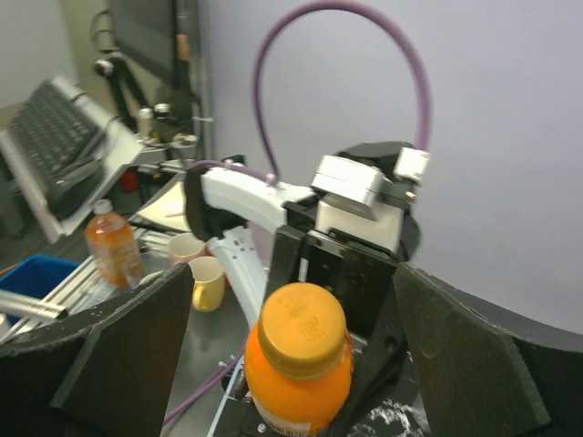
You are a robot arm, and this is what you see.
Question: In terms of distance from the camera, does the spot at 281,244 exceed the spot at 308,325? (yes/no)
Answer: Yes.

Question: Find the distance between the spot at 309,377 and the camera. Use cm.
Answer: 15.9cm.

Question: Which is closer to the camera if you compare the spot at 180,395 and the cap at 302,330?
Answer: The cap at 302,330.

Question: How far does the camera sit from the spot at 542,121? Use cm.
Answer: 59.7cm.

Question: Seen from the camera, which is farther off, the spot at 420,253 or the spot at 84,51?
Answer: The spot at 84,51.

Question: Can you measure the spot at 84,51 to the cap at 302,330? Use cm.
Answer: 278.6cm.

